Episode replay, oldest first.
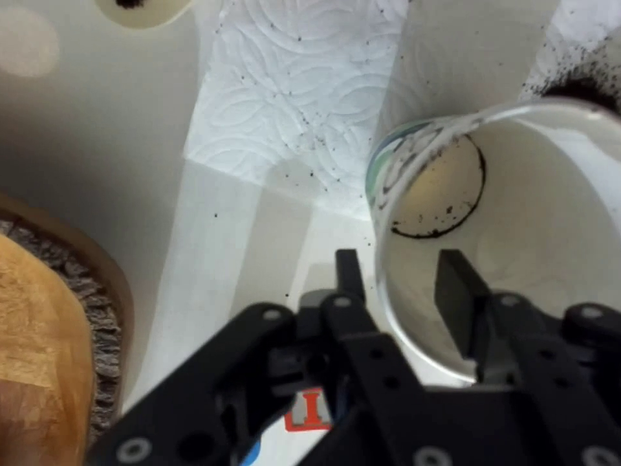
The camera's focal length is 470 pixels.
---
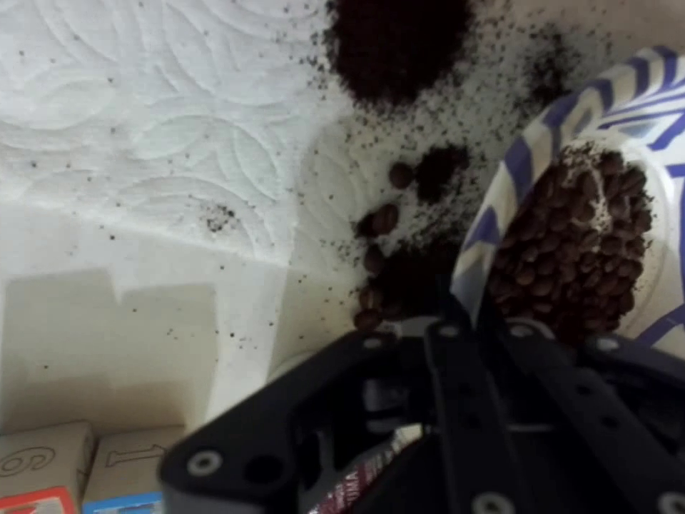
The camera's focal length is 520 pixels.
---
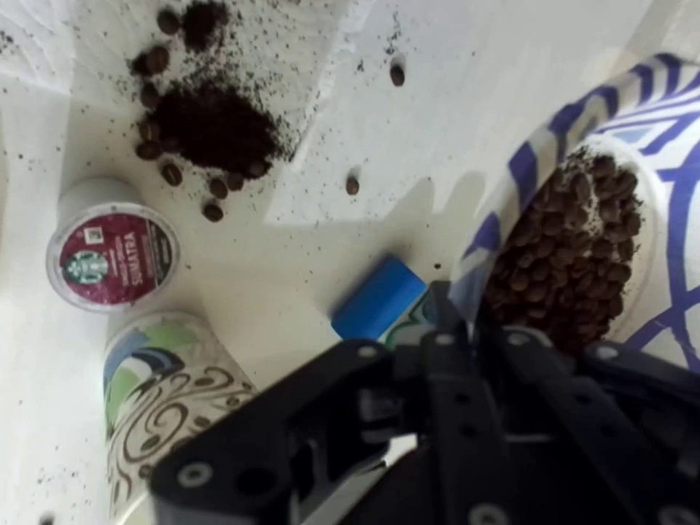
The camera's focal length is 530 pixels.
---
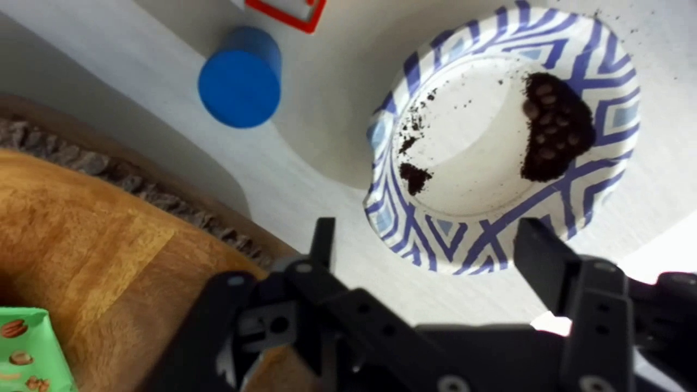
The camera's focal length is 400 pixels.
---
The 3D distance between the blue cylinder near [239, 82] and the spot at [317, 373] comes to 10 cm.
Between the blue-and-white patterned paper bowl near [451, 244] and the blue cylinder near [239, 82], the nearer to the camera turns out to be the blue cylinder.
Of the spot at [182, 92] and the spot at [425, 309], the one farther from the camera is the spot at [425, 309].
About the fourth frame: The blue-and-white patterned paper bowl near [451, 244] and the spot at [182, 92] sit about 17 cm from each other.
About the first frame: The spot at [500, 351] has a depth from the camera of 11 cm.
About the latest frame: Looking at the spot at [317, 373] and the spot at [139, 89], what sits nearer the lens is the spot at [317, 373].
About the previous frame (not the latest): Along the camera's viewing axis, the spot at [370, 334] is 33 cm out.
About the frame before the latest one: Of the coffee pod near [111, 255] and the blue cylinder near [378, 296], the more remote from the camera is the blue cylinder.
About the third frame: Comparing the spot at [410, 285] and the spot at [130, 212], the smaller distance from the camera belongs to the spot at [130, 212].
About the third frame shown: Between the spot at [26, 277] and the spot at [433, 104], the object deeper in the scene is the spot at [433, 104].
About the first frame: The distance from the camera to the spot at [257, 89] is 23 cm.
